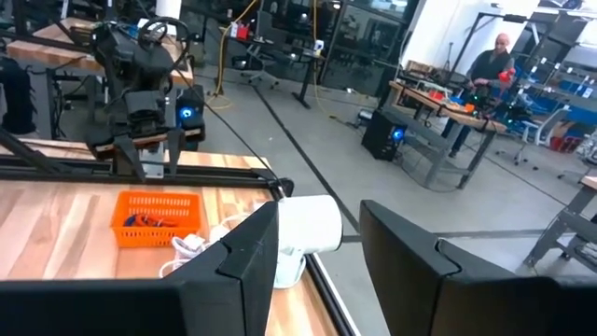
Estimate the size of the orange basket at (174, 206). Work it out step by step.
Physical size ≈ 16.2 cm
Opposite edges: (112, 218), (200, 218)
Apparent size = 200 - 112 = 88 px
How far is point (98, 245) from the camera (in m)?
0.541
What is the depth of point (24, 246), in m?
0.500
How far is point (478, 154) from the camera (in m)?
3.245
